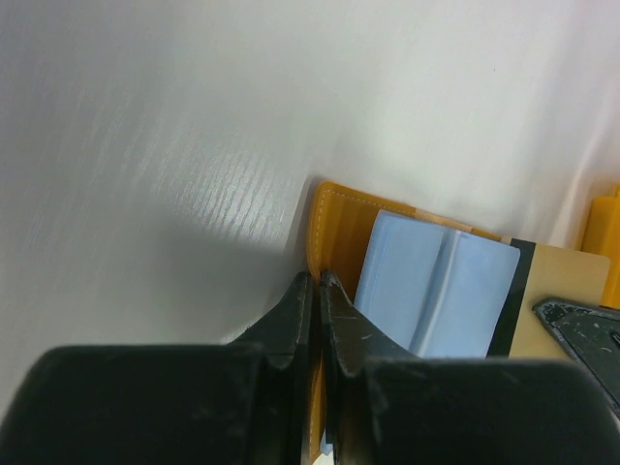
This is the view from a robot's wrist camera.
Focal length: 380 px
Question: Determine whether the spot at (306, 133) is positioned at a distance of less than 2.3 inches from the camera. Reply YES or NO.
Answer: NO.

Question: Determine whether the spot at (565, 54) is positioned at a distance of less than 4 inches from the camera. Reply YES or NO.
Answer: NO.

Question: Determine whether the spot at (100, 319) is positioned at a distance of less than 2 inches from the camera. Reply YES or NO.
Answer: NO.

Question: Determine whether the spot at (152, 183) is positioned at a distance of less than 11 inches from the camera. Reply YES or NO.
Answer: YES.

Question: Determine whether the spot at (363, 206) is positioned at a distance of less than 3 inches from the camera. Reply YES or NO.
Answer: NO.

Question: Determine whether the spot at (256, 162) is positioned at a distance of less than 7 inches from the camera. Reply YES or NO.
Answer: YES.

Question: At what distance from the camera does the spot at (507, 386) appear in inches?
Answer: About 1.2 inches.

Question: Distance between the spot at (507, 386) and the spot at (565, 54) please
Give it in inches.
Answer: About 10.1 inches.

